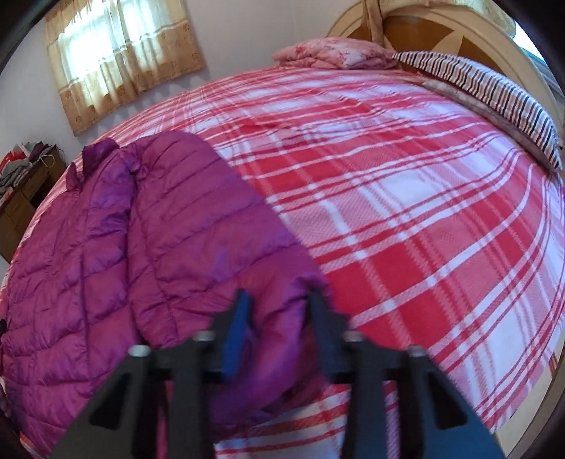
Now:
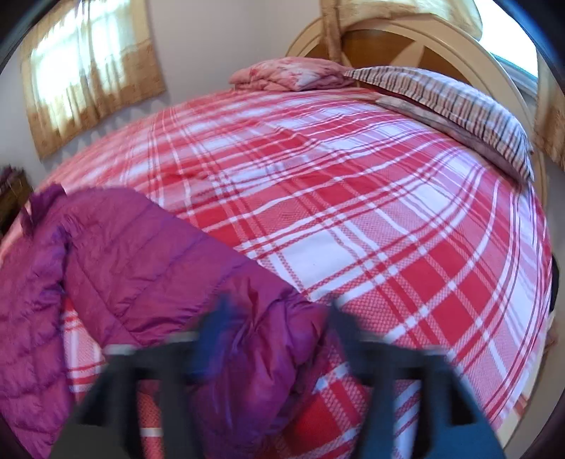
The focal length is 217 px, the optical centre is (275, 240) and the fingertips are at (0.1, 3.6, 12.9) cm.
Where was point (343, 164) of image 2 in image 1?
[408, 129]
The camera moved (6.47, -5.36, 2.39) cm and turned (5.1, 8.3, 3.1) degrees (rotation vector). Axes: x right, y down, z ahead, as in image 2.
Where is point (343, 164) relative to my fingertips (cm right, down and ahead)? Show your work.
In image 1: (408, 129)
Lens distortion: too large to triangulate
Depth ≈ 27.1 cm
Right of the camera ≈ 9.2 cm
Down from the camera ≈ -10.4 cm
From the fingertips = (right, down, depth) - fingertips = (9.2, -10.4, 27.1) - (0.1, 3.6, 12.9) = (9.1, -14.0, 14.2) cm
If I closed now, would that point be between the fingertips? no
